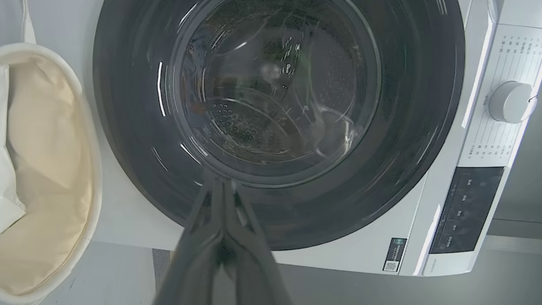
The control knob: how wide?
(A) 0.269 m (B) 0.544 m (C) 0.133 m (D) 0.066 m
(D)
